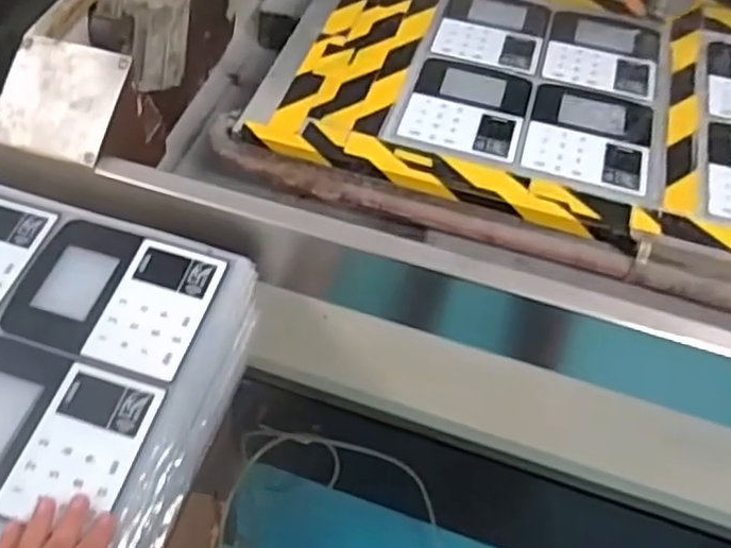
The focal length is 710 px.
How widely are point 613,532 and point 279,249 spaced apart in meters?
0.783

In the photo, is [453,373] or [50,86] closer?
[50,86]

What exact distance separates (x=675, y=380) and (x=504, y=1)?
62.7 centimetres

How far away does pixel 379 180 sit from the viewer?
87.2 cm

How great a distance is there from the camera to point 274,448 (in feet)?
4.135

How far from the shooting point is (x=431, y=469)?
49.84 inches

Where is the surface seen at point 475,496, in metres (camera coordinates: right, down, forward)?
(0.184, 0.385, 1.253)

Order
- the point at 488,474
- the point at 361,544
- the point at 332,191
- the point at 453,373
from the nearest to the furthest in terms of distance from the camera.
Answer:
the point at 332,191 < the point at 453,373 < the point at 488,474 < the point at 361,544

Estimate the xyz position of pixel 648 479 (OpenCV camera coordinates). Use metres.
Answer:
(0.395, 0.294, 1.070)

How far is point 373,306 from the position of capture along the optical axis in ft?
5.061

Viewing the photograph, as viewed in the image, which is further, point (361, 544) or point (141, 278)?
point (361, 544)

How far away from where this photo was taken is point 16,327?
62.6 centimetres

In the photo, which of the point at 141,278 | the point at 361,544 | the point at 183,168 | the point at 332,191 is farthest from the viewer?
the point at 361,544

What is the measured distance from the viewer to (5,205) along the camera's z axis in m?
0.704

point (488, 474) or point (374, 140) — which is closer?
point (374, 140)

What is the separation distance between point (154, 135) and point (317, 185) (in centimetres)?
20.8

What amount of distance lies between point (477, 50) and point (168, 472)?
72.6 cm

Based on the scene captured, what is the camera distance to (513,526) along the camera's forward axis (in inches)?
49.13

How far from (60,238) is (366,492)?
816 mm

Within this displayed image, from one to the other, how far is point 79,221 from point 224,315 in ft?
0.631

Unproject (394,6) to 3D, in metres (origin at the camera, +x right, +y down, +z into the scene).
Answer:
(0.038, -0.397, 1.086)

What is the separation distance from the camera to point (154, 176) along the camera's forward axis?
0.733 meters

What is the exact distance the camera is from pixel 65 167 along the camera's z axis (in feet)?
2.351
